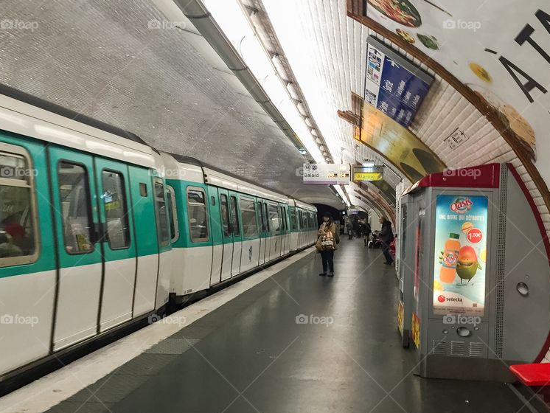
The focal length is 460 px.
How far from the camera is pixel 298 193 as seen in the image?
3671 cm

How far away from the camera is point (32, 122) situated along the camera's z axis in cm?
435

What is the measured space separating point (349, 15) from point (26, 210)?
3.60 metres

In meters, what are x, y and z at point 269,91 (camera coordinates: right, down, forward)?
(-0.09, -1.96, 7.97)

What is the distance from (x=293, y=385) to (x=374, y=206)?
3323 centimetres

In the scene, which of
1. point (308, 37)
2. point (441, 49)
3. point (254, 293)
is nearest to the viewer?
point (441, 49)

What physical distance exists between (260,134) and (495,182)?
9845mm

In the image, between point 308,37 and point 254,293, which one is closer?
point 308,37

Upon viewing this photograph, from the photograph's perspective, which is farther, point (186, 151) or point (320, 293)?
point (186, 151)

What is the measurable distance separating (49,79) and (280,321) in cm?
516

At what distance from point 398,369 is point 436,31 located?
3357 mm

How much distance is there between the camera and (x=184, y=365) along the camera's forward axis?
486 cm

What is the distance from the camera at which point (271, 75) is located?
7.35 m

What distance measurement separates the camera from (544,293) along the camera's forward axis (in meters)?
4.41

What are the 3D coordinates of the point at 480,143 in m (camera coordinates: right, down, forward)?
(2.54, -0.78, 5.64)

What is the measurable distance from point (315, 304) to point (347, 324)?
1641 millimetres

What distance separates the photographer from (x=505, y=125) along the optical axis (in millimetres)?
4362

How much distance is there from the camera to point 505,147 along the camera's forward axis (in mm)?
4792

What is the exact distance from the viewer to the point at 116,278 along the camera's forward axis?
5.65 meters

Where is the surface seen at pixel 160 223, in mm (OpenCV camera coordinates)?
(-1707, 252, 7045)

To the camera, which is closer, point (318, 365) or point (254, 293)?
point (318, 365)

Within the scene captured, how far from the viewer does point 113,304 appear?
5.66m

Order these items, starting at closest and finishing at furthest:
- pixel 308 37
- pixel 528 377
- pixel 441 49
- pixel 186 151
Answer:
pixel 528 377 → pixel 441 49 → pixel 308 37 → pixel 186 151
